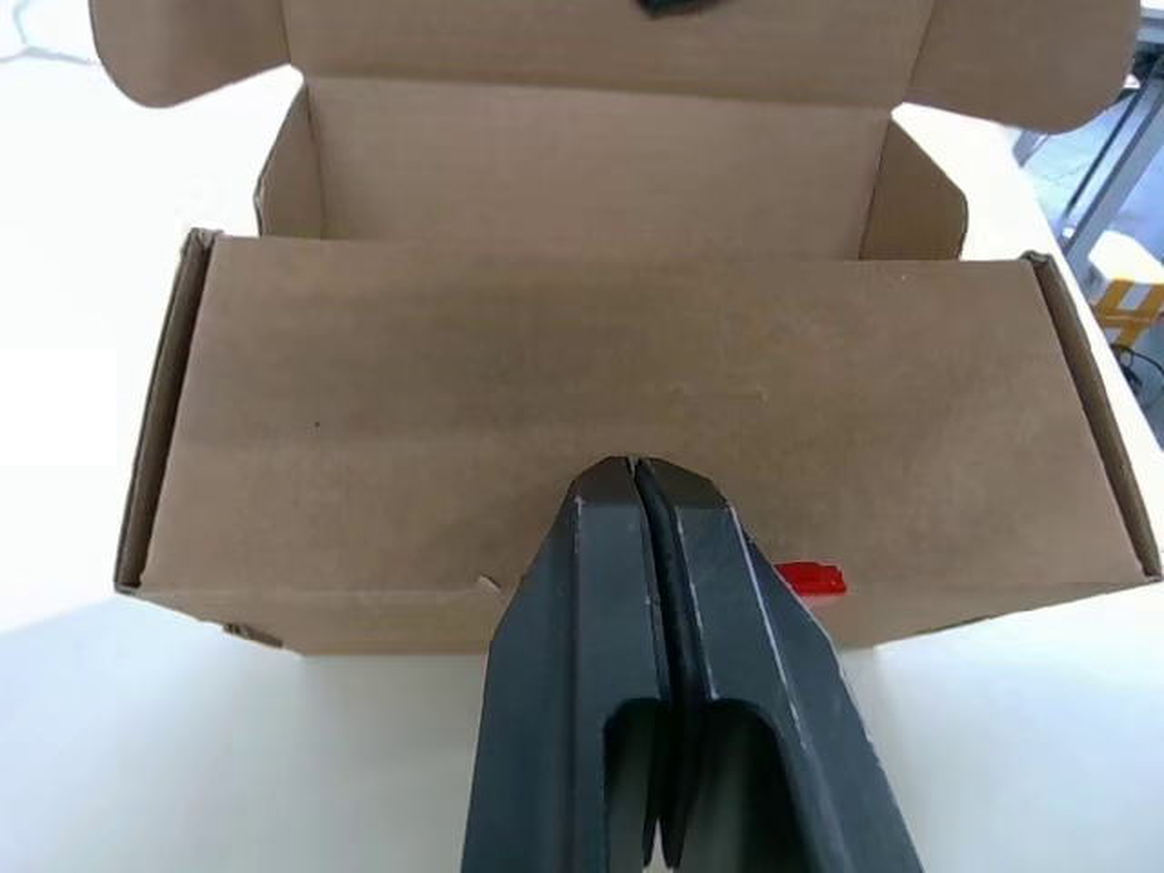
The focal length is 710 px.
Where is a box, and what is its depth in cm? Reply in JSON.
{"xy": [684, 155], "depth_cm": 21.9}
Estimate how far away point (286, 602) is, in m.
0.10
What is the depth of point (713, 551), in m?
0.07
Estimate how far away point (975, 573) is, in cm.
10.3
